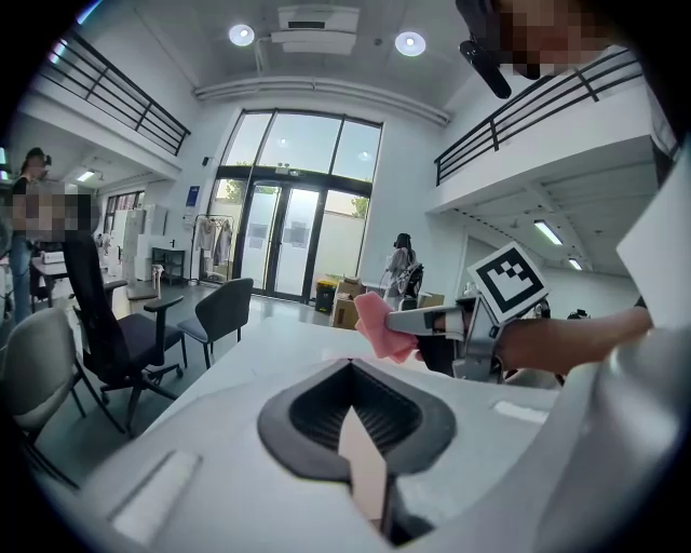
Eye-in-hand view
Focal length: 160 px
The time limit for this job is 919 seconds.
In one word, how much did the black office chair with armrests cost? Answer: Unknown
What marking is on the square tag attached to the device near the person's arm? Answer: It has a black-and-white blocky pattern, like a fiducial marker.
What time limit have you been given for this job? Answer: The time limit is 919 seconds.
From this vantage point, how far off is the cloth at (381, 324)? Answer: 22 cm.
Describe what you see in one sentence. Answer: A wide-angle view shows a bright, high-ceilinged room with chairs, a white table, tall glass doors and a few people, while a gripper device in front holds something soft and pink.
